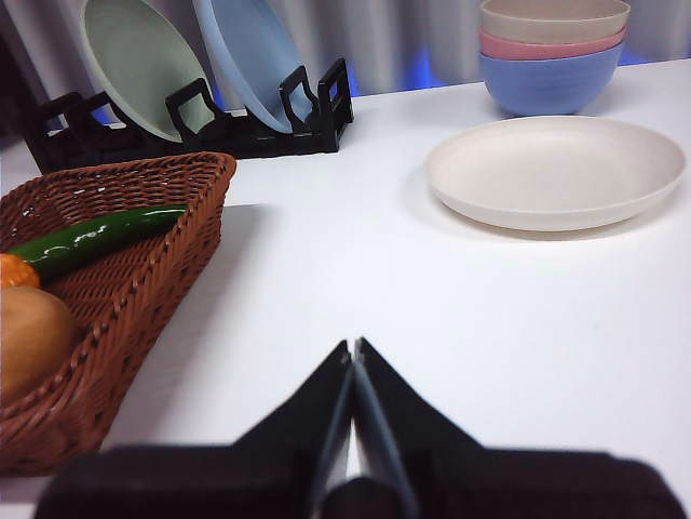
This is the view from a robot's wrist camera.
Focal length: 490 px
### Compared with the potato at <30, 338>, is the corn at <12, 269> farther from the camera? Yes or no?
Yes.

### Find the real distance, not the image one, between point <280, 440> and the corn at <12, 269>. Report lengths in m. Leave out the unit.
0.310

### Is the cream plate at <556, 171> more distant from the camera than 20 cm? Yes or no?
Yes.

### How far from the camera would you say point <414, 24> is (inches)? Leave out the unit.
27.6

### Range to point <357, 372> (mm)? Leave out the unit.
109

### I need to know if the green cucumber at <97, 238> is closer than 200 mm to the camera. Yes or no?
No.

